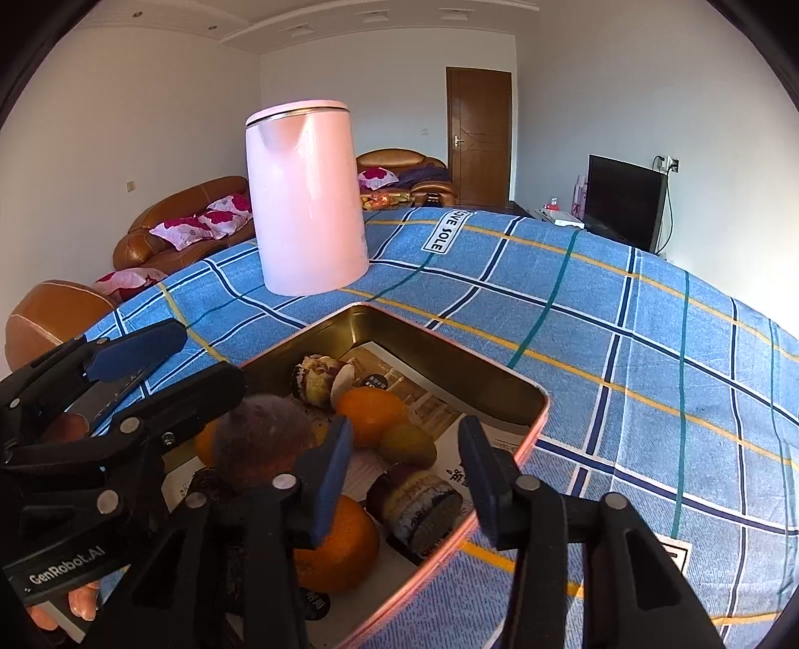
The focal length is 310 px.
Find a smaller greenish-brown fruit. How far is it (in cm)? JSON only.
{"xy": [403, 442], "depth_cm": 15.4}
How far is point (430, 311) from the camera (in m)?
0.290
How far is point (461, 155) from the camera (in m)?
3.552
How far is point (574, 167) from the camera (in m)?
2.004
